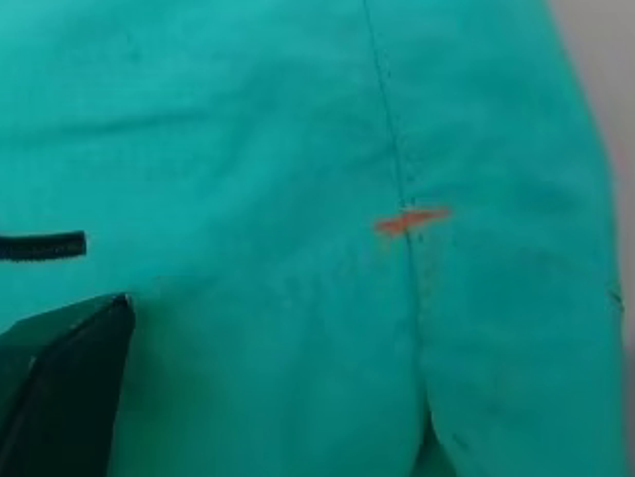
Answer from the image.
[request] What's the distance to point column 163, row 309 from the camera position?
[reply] Approximately 9.7 cm.
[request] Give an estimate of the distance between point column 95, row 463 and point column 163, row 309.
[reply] Approximately 2.0 cm.
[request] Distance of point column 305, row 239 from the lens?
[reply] Approximately 9.8 cm.
